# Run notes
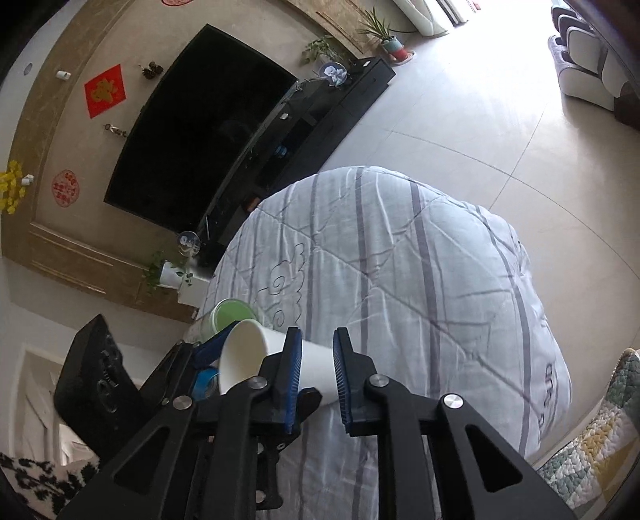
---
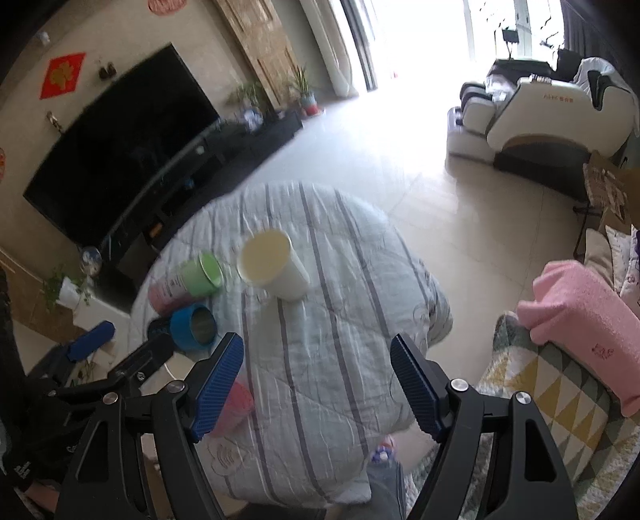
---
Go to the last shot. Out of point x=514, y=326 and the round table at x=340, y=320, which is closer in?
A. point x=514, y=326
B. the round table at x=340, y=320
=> B. the round table at x=340, y=320
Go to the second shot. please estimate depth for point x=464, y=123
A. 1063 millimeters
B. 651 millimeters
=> A. 1063 millimeters
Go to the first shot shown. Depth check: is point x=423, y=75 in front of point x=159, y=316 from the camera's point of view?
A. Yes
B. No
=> A. Yes
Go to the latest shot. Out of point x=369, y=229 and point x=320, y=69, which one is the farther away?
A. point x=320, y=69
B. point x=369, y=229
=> A. point x=320, y=69
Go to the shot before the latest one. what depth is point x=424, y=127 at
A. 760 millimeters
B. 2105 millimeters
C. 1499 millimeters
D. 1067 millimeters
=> D. 1067 millimeters
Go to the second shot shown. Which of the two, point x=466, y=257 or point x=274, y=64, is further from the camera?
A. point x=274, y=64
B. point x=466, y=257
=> A. point x=274, y=64
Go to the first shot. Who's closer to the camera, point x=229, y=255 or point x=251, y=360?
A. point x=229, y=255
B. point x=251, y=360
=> B. point x=251, y=360
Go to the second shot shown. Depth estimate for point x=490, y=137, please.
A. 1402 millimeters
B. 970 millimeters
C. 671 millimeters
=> B. 970 millimeters
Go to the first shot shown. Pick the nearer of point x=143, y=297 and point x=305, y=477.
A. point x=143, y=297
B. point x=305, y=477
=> B. point x=305, y=477
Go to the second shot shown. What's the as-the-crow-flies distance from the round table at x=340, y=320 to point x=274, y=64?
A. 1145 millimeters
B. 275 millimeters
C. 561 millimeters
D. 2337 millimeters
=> D. 2337 millimeters
